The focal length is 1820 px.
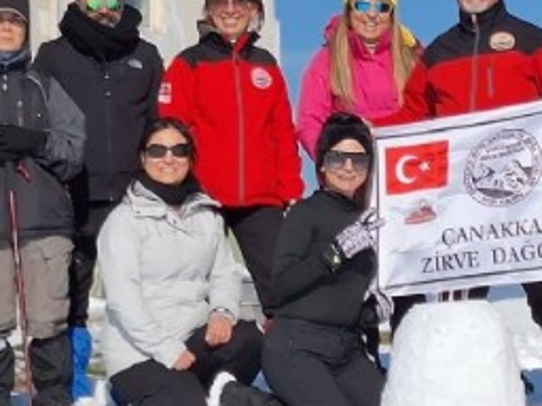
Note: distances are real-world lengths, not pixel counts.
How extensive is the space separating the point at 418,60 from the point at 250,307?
186cm

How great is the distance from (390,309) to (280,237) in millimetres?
706

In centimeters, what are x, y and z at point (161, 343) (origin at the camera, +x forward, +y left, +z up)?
(752, 45, -58)

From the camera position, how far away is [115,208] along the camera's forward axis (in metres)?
7.79

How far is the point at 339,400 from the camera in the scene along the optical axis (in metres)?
7.24

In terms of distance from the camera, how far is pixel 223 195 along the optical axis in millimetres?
8021

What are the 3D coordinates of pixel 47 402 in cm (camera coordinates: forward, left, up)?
(764, 93, -83)

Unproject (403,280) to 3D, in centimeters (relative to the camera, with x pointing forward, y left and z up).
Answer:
(791, -57, -33)

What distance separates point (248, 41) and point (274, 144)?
1.58 ft

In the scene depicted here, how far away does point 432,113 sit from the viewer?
8242mm

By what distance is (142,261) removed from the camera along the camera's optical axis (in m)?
7.55

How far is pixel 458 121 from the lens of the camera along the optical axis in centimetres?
796

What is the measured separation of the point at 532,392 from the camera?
9023mm

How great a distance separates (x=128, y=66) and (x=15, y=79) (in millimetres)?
663

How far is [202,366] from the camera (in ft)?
25.2

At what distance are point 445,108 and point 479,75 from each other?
25cm

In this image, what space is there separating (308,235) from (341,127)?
1.64 ft

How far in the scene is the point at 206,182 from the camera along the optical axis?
801 cm

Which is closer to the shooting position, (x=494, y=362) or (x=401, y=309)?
(x=494, y=362)
